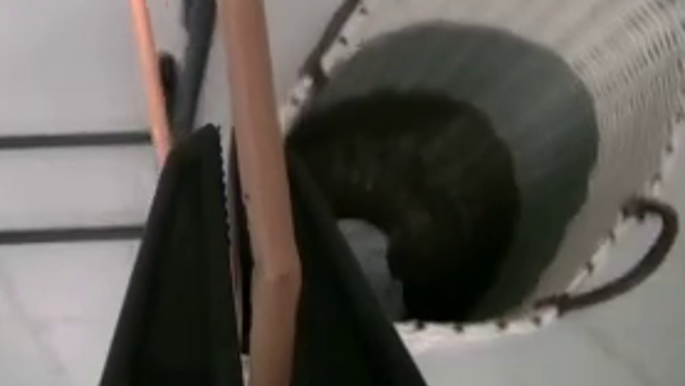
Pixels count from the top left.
nearest to cam (the spot at pixel (582, 6)|the spot at pixel (97, 65)) ... the spot at pixel (582, 6)
measured depth of the spot at pixel (82, 308) ... 107.5 centimeters
the spot at pixel (110, 152) depth ... 114.9 centimeters
dist the spot at pixel (82, 308) to the spot at pixel (97, 65) ... 37.6 centimeters
the spot at pixel (485, 256) depth from viewpoint ... 113.2 centimeters
the spot at pixel (480, 176) depth from viewpoint ... 117.1 centimeters
d(the spot at pixel (480, 176), the spot at pixel (582, 6)) ... 29.8 centimeters
